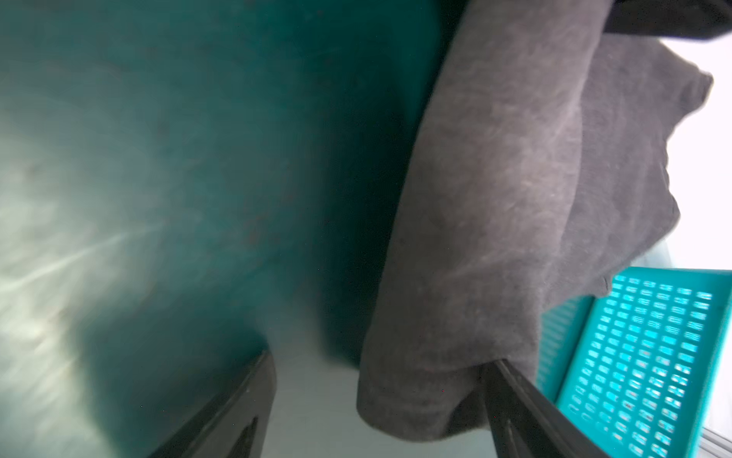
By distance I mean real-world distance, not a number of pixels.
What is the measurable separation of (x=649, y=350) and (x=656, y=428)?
0.063 m

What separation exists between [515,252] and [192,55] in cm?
10.7

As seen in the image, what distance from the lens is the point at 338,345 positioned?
116mm

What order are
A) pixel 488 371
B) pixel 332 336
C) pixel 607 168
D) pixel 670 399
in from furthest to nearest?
1. pixel 670 399
2. pixel 607 168
3. pixel 332 336
4. pixel 488 371

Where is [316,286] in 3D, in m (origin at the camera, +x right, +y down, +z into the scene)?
(-0.020, 0.021, 0.105)

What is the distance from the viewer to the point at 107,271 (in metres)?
0.068

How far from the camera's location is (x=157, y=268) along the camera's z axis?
74 mm

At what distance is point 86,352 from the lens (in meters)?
0.069

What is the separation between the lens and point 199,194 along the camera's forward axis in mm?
76

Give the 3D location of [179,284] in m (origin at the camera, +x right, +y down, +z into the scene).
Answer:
(-0.056, 0.016, 0.078)

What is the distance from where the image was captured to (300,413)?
0.111 m

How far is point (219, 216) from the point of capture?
8.0 cm

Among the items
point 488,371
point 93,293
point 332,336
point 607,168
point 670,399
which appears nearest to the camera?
point 93,293

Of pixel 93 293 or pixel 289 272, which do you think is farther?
pixel 289 272

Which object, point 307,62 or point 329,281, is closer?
point 307,62

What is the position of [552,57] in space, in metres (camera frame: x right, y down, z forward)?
(0.046, -0.039, 0.063)

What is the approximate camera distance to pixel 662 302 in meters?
0.258

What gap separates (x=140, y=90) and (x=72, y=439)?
88mm

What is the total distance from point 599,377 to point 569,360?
29mm

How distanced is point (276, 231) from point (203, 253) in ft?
0.075

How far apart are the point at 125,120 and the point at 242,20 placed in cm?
4.0

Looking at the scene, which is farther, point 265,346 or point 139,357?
point 265,346

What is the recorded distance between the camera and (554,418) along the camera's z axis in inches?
2.39
